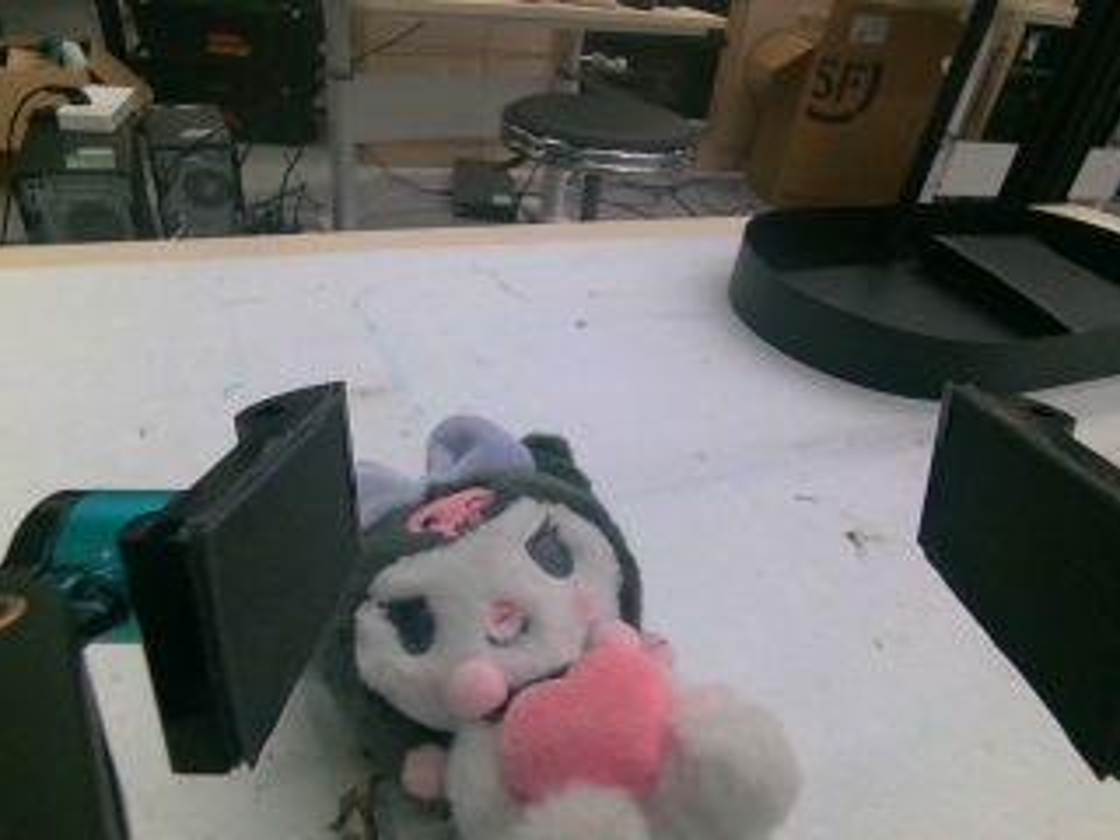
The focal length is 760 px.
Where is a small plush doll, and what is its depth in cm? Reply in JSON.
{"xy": [519, 708], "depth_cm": 11.9}
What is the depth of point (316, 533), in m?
0.087
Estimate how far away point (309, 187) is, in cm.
208.7
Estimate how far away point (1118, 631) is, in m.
0.071
